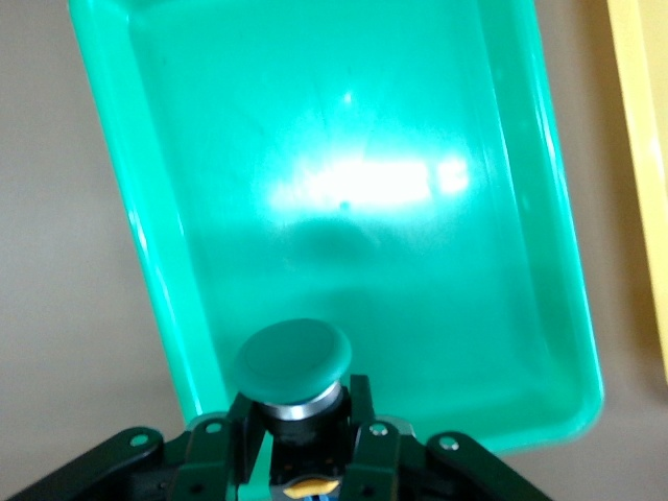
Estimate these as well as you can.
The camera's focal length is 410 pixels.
For this image, determine the depth of the spot at pixel (220, 335).
A. 10.5 in B. 6.6 in C. 4.2 in D. 2.6 in
=> A. 10.5 in
Compared with the spot at pixel (47, 370), is the spot at pixel (352, 401) closer to the camera?
A. Yes B. No
=> A. Yes
What is the direct line distance between the spot at pixel (260, 319) and the spot at pixel (173, 65)?
A. 22.6 in B. 41.5 in C. 6.7 in D. 12.3 in
=> C. 6.7 in
Need depth of the spot at pixel (173, 65) from the camera.
A. 26.8 in B. 9.8 in C. 16.2 in
=> B. 9.8 in
In this picture, how far from the camera is the spot at pixel (565, 216)?
A. 3.2 in B. 9.0 in C. 5.4 in
=> B. 9.0 in
Find the distance between the spot at pixel (260, 319) and the camera.
A. 10.4 in B. 22.9 in C. 7.0 in D. 15.4 in
=> A. 10.4 in
please estimate depth for the spot at pixel (591, 400)
A. 4.7 in B. 9.5 in C. 6.6 in
=> B. 9.5 in
